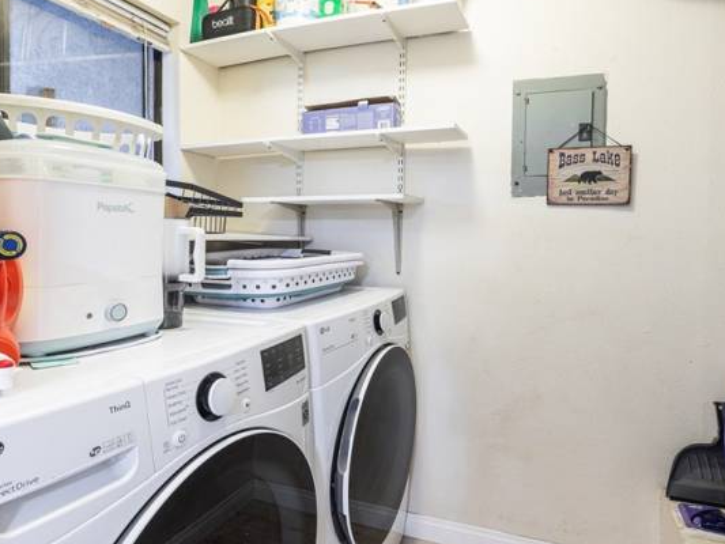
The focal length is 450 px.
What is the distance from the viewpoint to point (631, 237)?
4.94 ft

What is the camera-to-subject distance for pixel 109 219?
80 centimetres

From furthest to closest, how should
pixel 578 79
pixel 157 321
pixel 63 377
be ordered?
1. pixel 578 79
2. pixel 157 321
3. pixel 63 377

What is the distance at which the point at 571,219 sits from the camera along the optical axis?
1.58 m

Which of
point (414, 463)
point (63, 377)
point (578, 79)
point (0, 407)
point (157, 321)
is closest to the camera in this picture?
point (0, 407)

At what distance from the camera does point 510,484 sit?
1722mm

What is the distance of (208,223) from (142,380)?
55.2 inches

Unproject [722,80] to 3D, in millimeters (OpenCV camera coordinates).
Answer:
(1197, -632, 1371)

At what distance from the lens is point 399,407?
5.00 feet

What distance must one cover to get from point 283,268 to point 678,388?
1385 mm

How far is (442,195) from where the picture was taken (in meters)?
1.74

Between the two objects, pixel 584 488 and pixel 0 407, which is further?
pixel 584 488

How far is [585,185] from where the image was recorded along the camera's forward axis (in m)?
1.54

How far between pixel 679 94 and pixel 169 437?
1762 mm

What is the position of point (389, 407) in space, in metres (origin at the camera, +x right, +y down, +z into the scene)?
(0.09, 0.43, 1.43)

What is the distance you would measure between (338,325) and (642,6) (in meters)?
1.50

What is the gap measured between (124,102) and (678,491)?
248cm

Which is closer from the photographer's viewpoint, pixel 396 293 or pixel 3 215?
pixel 3 215

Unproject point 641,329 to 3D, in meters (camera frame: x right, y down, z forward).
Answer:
(0.99, 0.20, 1.52)

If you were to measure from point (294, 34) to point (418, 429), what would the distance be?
5.45ft

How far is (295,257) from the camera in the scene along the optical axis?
144 centimetres

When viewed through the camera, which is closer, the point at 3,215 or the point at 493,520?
the point at 3,215

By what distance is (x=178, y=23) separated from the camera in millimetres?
1893
